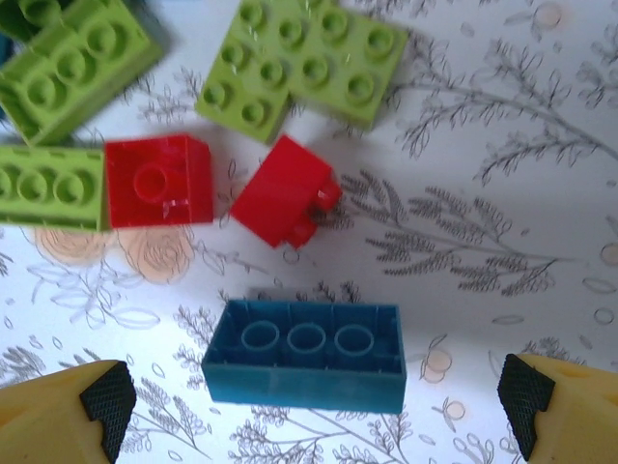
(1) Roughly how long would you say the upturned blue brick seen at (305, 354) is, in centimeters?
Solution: That's around 6.3 centimeters.
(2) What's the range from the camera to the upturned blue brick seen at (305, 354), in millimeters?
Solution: Maybe 120 millimeters.
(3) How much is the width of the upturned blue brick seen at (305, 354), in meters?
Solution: 0.034 meters
